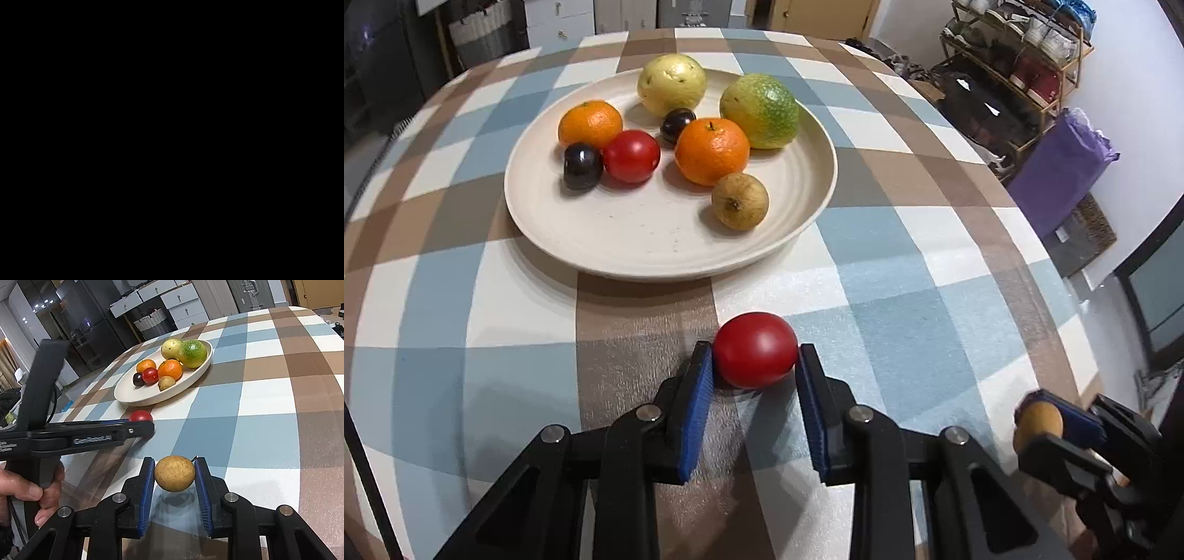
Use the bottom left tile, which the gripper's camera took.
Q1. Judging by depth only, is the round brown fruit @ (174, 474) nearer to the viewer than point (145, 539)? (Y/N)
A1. Y.

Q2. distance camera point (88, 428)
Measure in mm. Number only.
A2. 141

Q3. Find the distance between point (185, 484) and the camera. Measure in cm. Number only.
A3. 11.2

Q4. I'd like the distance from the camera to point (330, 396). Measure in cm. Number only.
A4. 14.7

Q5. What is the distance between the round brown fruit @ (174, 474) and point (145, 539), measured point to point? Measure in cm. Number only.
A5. 8.2

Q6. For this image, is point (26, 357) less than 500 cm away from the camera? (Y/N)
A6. Y.

